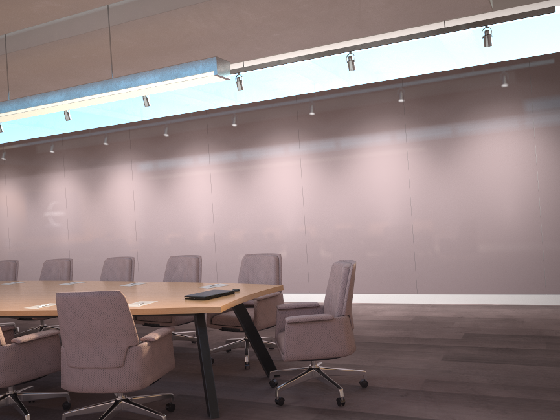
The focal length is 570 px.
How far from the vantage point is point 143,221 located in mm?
9648

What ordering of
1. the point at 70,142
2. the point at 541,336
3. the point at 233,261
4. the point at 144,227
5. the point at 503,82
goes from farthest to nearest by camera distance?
the point at 70,142 → the point at 144,227 → the point at 233,261 → the point at 503,82 → the point at 541,336

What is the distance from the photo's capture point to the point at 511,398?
3.90 metres

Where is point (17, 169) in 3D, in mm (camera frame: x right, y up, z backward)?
(-5034, 783, -10890)

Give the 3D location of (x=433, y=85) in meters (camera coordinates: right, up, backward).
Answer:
(2.02, 1.63, -7.58)

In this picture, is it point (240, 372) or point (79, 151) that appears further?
point (79, 151)

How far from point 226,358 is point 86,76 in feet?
12.1

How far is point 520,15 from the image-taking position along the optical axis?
5.94m

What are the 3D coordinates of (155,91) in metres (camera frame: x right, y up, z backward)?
(-1.01, 0.97, -4.64)

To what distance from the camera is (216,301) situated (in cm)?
407

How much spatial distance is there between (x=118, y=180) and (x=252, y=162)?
2.63 meters

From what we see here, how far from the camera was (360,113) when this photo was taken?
26.3 ft

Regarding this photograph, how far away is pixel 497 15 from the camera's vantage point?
7.42 metres

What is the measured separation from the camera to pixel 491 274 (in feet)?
24.1

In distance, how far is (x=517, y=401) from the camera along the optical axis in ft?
12.6

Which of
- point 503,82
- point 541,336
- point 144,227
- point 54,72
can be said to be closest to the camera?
point 541,336

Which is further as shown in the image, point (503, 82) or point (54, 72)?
point (503, 82)

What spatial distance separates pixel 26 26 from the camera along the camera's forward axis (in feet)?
16.0

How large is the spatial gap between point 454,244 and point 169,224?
4.51 m

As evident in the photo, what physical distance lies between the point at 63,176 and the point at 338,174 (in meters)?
5.29

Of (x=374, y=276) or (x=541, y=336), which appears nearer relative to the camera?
(x=541, y=336)

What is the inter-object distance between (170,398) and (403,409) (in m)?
1.60

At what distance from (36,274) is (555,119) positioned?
9061 mm
